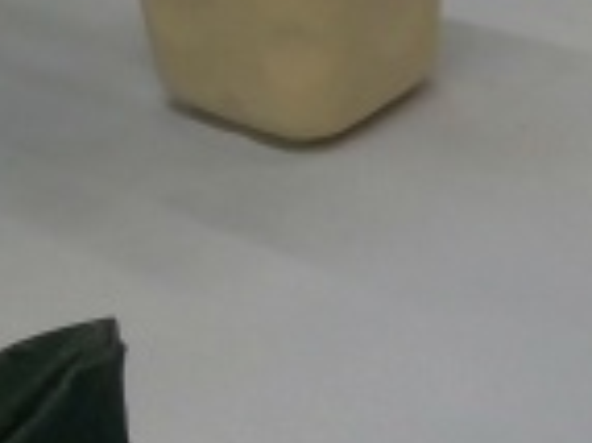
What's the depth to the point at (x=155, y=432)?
around 20.2 cm
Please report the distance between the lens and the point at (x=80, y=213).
around 28.3 cm
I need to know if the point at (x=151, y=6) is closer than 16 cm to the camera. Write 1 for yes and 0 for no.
0
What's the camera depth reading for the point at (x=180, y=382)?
around 21.5 cm
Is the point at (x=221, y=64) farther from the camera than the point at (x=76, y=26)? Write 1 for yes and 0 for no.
0
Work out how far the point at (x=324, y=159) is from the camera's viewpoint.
around 30.0 cm
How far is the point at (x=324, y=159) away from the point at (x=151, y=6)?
around 7.5 cm
